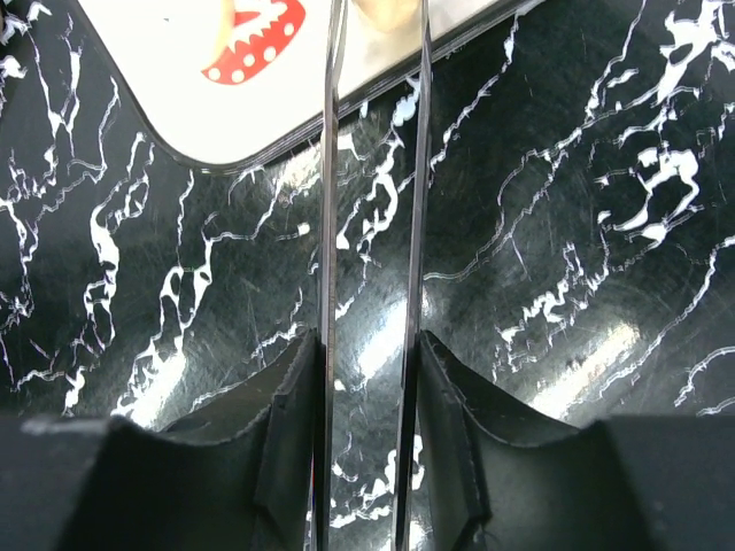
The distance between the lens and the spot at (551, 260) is 21.5 cm.
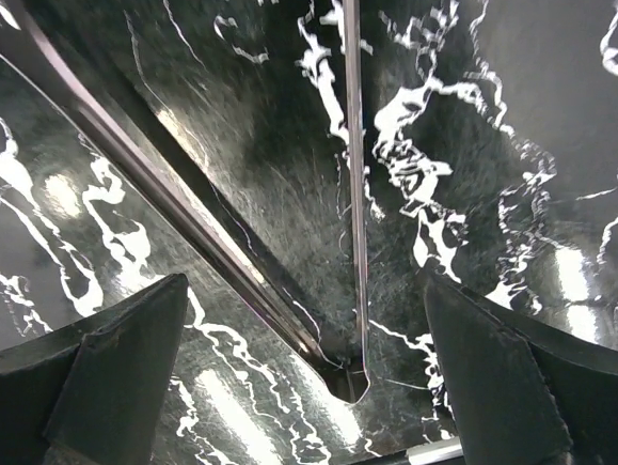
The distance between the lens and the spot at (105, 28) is 15.9 cm.
